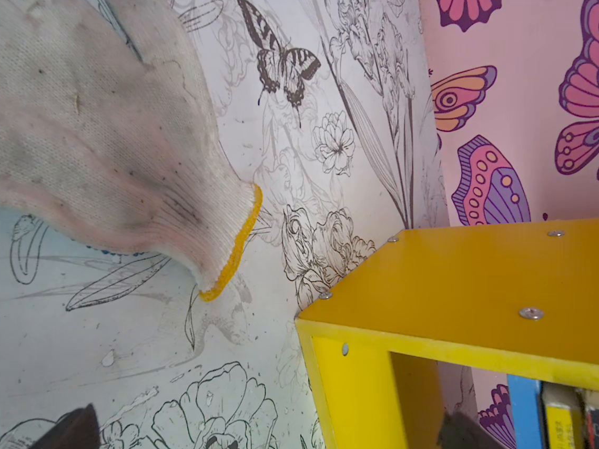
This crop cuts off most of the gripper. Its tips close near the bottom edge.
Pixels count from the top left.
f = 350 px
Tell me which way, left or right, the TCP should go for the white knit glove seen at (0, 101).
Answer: left
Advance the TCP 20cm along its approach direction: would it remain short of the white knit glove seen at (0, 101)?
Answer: no
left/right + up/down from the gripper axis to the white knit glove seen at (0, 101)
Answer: 10.3cm left, then 6.8cm up
